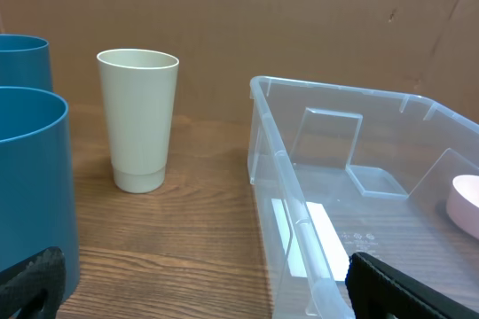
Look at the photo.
Question: Does the blue cup at (x=5, y=58) come after or before the image centre in a left-to-right scan?
a. before
b. after
Answer: a. before

Question: Which side of the gripper, left or right, faces toward the blue cup at (x=5, y=58) in the camera image?
a. left
b. right
Answer: a. left

